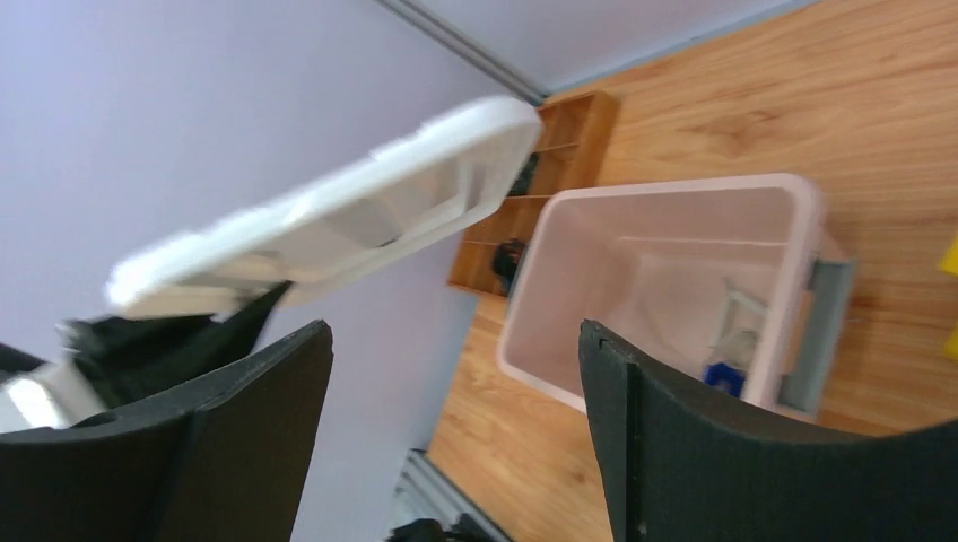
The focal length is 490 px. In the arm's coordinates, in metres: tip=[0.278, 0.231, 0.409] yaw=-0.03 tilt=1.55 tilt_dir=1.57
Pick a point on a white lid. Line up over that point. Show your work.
White lid: at (377, 209)
Where the gripper would land: (917, 512)
Error right in the image ≈ -0.069 m
Error up in the image ≈ 0.107 m
Image right, in the arm's axes = (cos(yaw), sin(yaw)) = (cos(-0.03), sin(-0.03)) = (1.000, -0.030)
Image up, in the arm's axes = (-sin(yaw), cos(yaw)) = (0.030, 1.000)
Move = error right × image right + error up × image up = -0.069 × (1.000, -0.030) + 0.107 × (0.030, 1.000) = (-0.066, 0.109) m
Goal = tip + move = (0.278, 0.231) + (-0.066, 0.109) = (0.212, 0.340) m
Length of the move = √((-0.066)² + 0.109²) = 0.127 m
Lined up before moving (within 0.02 m)? 0.127 ≥ 0.02, so no
